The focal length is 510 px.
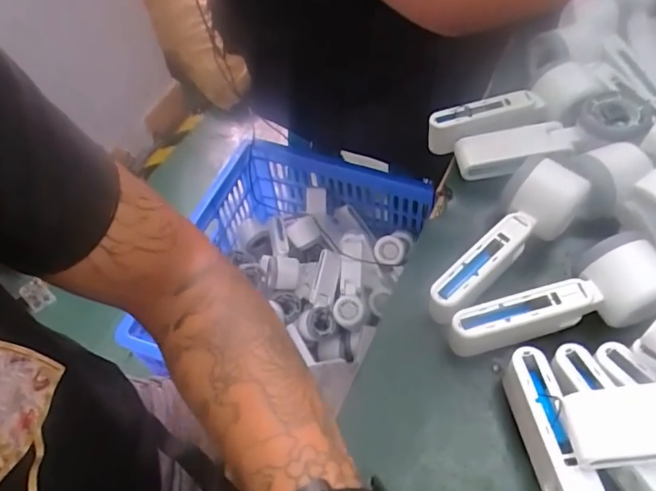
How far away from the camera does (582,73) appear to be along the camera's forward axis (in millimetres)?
467

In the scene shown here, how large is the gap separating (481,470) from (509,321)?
0.101 meters

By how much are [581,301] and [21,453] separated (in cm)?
35.5

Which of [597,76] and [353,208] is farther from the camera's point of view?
[353,208]

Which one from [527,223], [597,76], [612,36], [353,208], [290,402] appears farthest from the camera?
[353,208]

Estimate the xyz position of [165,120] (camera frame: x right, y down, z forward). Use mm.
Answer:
(-400, -308, 1261)

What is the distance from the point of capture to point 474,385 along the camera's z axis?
14.55 inches

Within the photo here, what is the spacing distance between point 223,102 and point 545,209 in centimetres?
109.5

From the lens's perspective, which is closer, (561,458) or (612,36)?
(561,458)

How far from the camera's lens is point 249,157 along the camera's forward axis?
930 mm

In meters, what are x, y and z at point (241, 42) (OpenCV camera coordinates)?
(-0.121, -0.285, 0.714)

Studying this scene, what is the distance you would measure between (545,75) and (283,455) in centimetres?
41.1

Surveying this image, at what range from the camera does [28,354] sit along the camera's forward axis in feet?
0.892

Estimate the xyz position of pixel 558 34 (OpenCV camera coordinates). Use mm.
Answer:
(229, -210, 507)

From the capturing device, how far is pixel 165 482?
1.457ft

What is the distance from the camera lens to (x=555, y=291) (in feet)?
1.189

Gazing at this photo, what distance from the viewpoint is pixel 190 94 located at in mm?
1368

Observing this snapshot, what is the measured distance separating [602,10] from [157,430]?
1.910 feet

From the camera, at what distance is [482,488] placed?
1.095 ft

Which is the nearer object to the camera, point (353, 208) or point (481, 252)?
point (481, 252)

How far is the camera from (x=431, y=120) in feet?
1.542

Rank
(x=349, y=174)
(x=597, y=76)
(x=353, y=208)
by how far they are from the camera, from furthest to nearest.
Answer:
(x=353, y=208) > (x=349, y=174) > (x=597, y=76)

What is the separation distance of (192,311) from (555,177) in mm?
289
